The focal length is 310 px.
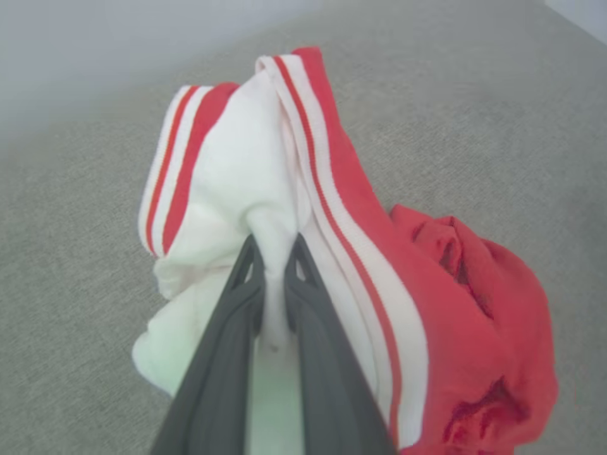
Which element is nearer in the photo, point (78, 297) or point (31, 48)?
point (78, 297)

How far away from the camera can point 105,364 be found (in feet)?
0.568

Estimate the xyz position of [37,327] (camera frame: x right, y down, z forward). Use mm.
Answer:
(-160, 60, 178)

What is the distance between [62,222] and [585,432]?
37.6cm

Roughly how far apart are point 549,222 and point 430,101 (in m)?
0.142

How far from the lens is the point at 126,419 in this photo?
0.164 m

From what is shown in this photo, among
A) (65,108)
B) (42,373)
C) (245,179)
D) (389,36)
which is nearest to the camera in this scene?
(245,179)

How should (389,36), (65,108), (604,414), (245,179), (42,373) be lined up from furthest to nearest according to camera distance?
(65,108) → (389,36) → (604,414) → (42,373) → (245,179)

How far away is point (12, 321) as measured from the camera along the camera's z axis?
17.8cm

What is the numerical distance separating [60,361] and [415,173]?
0.884ft

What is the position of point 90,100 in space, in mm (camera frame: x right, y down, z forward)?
(-296, -177, 407)

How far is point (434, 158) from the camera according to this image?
0.257 m

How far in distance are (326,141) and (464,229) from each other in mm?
136

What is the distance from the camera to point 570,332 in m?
0.217

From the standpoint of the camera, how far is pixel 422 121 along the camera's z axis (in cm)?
27.5

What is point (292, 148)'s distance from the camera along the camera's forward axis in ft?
0.352

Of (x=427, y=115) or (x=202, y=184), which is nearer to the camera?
(x=202, y=184)

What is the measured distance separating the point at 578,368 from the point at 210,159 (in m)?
0.269

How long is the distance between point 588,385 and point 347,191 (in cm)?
23.0

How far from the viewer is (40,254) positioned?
19.7 cm

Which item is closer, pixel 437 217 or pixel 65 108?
pixel 437 217

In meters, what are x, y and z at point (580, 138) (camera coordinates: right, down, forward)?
(0.263, -0.084, 0.294)

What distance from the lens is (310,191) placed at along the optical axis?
0.356 ft
